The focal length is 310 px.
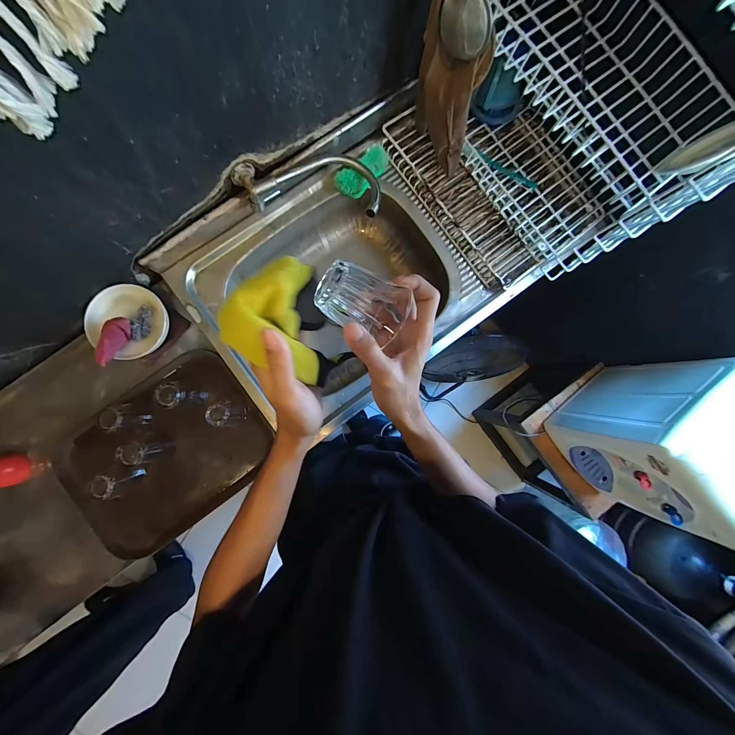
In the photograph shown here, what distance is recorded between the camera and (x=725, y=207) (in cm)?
69.0

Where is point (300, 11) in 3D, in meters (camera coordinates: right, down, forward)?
(-0.090, -0.476, 0.412)

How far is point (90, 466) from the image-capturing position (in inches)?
25.73

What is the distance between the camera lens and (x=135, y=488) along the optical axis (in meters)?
0.65

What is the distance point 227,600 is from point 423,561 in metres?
0.22

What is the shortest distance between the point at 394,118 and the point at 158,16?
49.5cm

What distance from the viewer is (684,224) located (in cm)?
79.2

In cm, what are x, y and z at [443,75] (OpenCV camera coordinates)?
(13.1, -50.4, 53.2)

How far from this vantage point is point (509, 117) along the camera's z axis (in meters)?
0.70

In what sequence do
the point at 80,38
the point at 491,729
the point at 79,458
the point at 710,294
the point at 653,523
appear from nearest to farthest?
the point at 491,729, the point at 80,38, the point at 79,458, the point at 710,294, the point at 653,523

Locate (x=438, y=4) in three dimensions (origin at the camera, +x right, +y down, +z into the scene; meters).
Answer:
(0.109, -0.556, 0.473)

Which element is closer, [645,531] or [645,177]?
[645,177]

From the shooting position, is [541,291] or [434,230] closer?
[434,230]

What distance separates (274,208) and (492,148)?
51.1 cm

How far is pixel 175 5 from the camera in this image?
1.080 feet

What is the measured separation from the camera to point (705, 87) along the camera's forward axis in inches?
18.65

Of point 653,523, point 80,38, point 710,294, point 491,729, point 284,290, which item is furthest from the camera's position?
point 653,523

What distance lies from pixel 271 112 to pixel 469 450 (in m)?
1.46

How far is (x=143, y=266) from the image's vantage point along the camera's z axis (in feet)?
2.02

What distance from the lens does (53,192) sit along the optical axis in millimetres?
410

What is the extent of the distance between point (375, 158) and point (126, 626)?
5.325ft

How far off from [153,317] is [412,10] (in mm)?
722

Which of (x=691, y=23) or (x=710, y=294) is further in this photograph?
(x=710, y=294)
